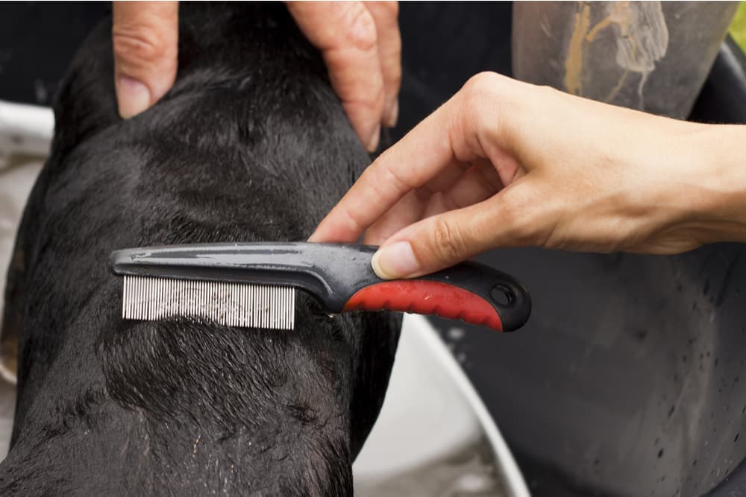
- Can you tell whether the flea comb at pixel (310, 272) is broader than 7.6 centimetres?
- no
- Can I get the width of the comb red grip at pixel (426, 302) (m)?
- ~0.014 metres
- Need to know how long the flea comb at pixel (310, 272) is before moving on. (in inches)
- ~6.8 inches
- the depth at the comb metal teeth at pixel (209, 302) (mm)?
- ~513 millimetres
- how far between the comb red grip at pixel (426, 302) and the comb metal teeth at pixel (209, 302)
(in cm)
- ~9.2 centimetres
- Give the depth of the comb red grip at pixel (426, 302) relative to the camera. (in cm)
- ~53.1 centimetres
